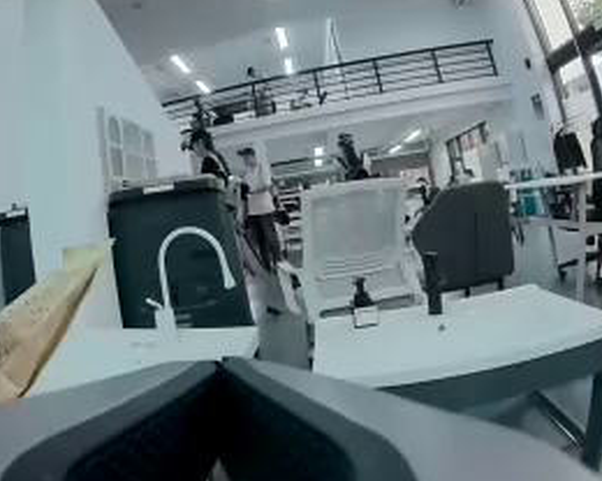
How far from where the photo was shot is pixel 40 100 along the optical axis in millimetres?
1008

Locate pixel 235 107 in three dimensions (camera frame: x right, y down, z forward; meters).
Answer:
(-1.240, -2.620, 6.417)

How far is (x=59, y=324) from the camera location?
16.3 cm

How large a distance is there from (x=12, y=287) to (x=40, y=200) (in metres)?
0.707

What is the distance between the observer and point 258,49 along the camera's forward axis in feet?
19.926

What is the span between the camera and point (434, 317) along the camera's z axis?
0.973 meters

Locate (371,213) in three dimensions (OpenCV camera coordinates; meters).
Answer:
(0.275, -0.100, 1.370)

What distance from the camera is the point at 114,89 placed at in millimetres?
2720

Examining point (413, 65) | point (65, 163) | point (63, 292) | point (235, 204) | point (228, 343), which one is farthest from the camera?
point (413, 65)

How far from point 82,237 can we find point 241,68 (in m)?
6.267

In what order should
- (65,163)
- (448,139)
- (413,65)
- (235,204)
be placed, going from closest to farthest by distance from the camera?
(65,163) → (235,204) → (413,65) → (448,139)

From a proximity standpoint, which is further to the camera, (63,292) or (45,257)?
(45,257)

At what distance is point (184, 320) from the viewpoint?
54.60 inches

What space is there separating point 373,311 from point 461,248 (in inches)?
23.75

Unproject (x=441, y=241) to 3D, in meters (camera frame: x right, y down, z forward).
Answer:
(0.550, 0.012, 1.380)

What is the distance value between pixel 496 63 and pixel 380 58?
82.94 inches

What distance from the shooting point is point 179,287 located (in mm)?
1383

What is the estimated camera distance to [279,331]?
2.381 meters

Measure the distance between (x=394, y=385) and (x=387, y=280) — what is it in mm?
758

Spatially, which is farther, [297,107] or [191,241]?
[297,107]

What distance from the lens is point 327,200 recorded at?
129.9 cm

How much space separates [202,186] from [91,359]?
2.613ft

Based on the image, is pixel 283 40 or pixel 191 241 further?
pixel 283 40
